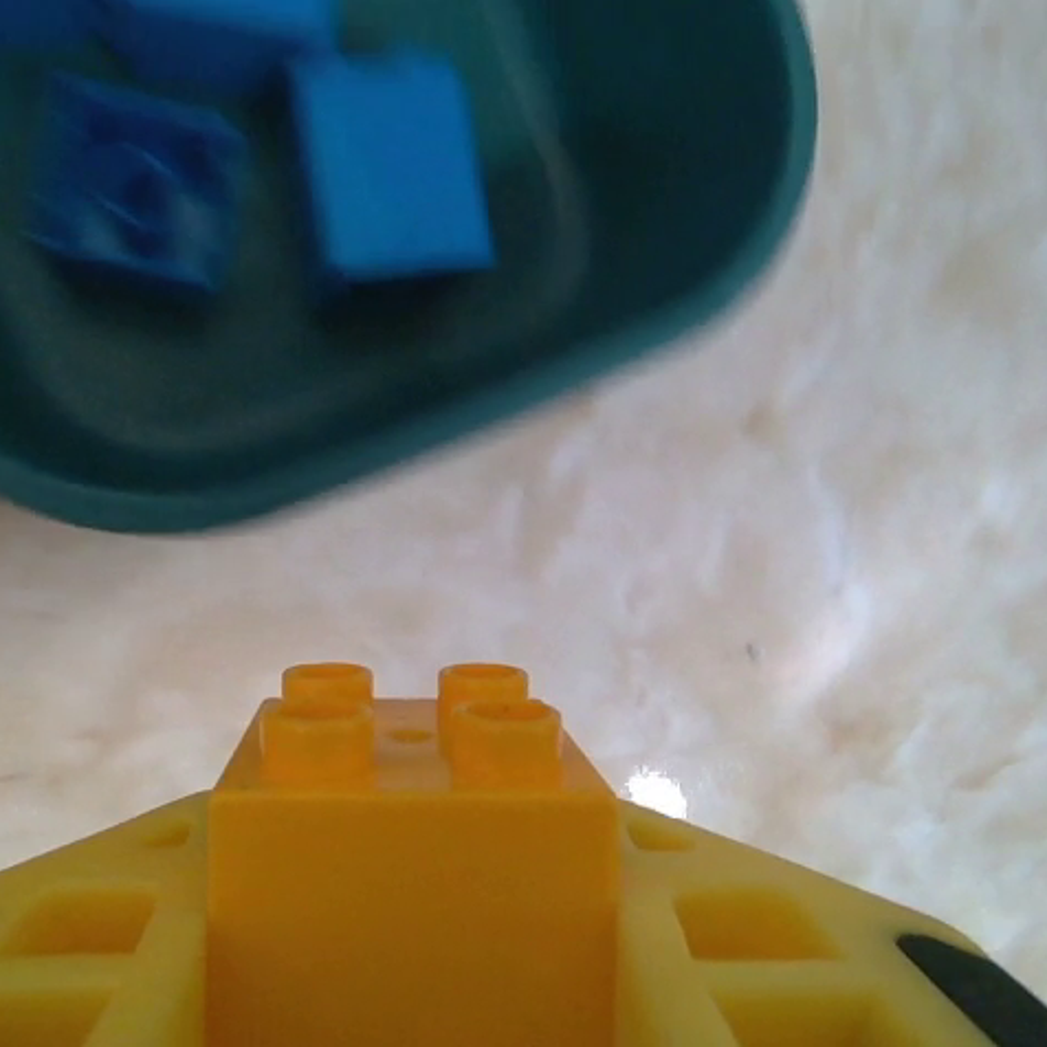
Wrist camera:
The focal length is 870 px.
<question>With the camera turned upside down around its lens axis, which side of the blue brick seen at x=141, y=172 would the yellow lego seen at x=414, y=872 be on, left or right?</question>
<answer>left</answer>
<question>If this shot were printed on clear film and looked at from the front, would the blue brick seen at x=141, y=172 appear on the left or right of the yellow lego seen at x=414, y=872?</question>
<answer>left</answer>
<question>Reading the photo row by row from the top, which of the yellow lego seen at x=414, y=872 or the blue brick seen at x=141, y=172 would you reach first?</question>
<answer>the blue brick</answer>
